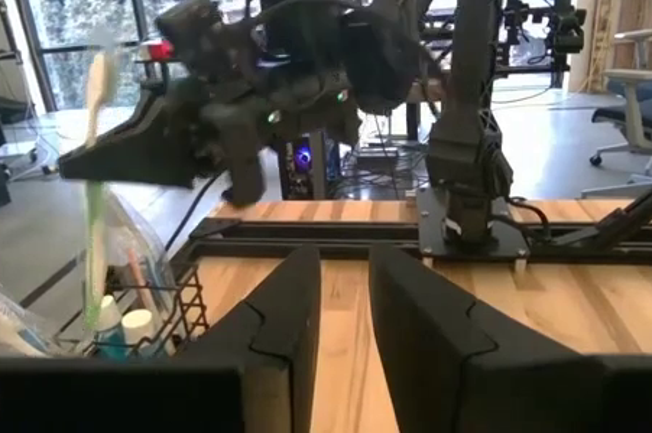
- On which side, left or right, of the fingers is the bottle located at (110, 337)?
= left
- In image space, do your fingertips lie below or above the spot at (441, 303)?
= above
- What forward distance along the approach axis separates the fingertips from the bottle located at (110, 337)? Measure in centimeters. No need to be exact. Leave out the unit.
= 20
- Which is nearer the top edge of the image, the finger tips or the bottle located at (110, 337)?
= the finger tips
